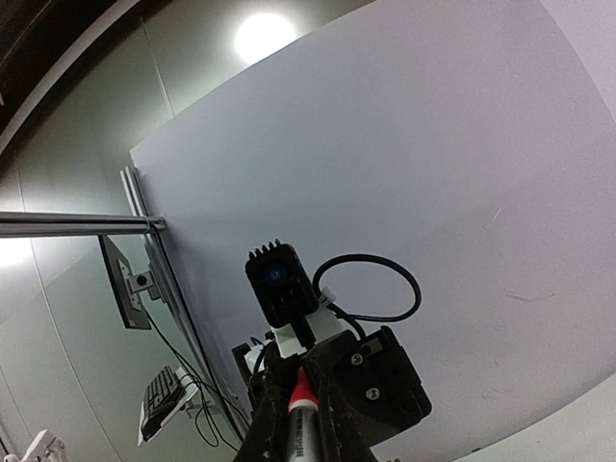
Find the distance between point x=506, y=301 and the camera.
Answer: 54.1 centimetres.
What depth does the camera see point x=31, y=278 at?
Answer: 178.3 centimetres.
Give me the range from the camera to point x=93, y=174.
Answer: 151.0 centimetres.
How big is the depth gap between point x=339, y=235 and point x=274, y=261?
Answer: 42.1 centimetres.
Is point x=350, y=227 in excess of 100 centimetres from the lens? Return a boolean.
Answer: False
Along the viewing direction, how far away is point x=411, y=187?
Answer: 59.2 centimetres.
